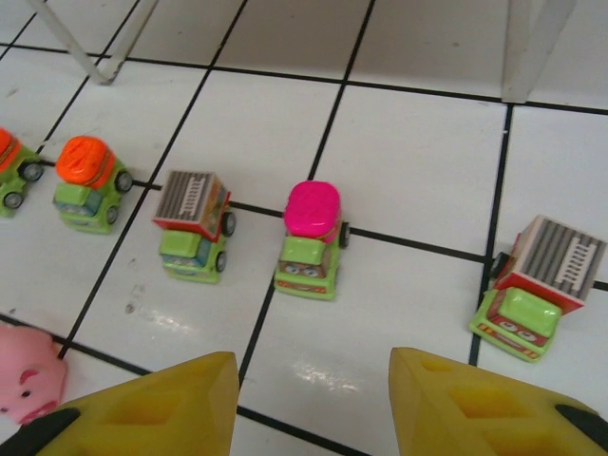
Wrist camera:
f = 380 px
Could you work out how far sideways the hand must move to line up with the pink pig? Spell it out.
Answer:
Left: thirteen centimetres.
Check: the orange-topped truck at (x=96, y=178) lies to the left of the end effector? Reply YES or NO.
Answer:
YES.
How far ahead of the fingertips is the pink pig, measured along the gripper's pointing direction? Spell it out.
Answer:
Six centimetres.
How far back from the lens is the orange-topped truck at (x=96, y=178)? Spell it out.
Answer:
Twenty-one centimetres.
